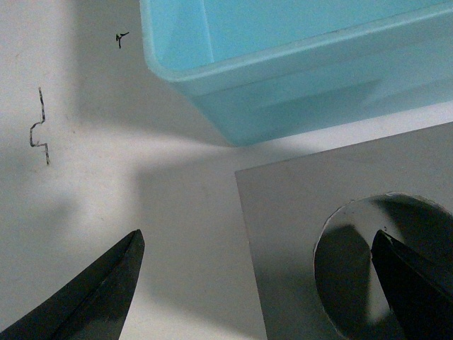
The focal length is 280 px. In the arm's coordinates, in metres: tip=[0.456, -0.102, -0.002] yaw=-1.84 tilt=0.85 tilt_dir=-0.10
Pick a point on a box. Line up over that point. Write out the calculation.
Box: pixel (272, 70)
Where the gripper would land: (251, 233)
Error right in the image ≈ 0.010 m
Error up in the image ≈ 0.054 m
Image right, in the arm's axes = (cos(yaw), sin(yaw)) = (cos(-1.84), sin(-1.84)) = (-0.266, -0.964)
Image up, in the arm's axes = (-sin(yaw), cos(yaw)) = (0.964, -0.266)
Move = error right * image right + error up * image up = 0.010 * (-0.266, -0.964) + 0.054 * (0.964, -0.266) = (0.049, -0.024) m
New position = tip + move = (0.456, -0.102) + (0.049, -0.024) = (0.505, -0.126) m
Length of the move = sqrt(0.049^2 + (-0.024)^2) = 0.055 m
Lined up before moving (within 0.02 m)? 0.055 >= 0.02, so no
